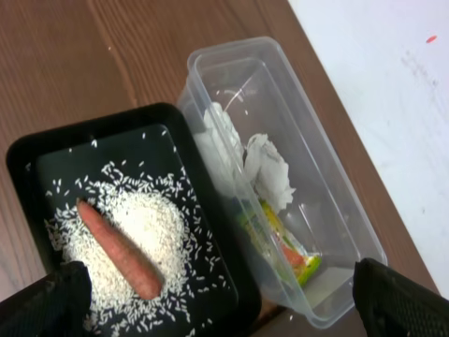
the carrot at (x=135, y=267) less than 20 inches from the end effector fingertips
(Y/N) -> Y
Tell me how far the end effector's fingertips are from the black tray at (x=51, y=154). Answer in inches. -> It's 11.9 inches.
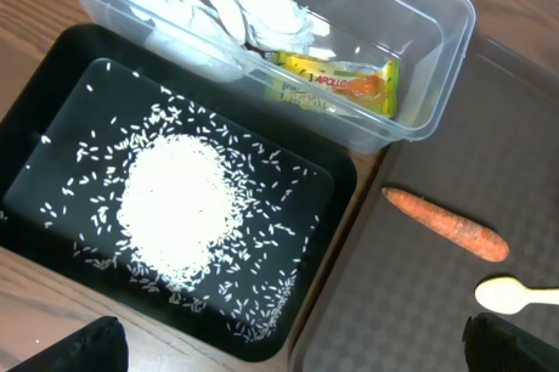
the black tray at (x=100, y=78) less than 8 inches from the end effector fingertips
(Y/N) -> N
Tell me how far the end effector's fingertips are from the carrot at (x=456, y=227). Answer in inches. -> It's 12.7 inches.
